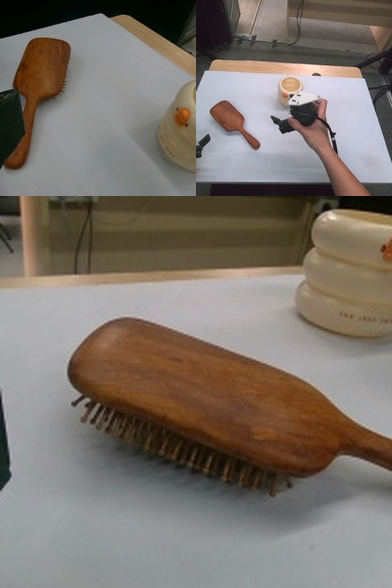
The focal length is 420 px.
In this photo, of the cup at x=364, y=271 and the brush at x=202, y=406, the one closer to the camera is the brush.
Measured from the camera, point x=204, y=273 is 22.9 in away.
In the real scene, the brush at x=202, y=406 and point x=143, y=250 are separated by 62.1 in, point to point.
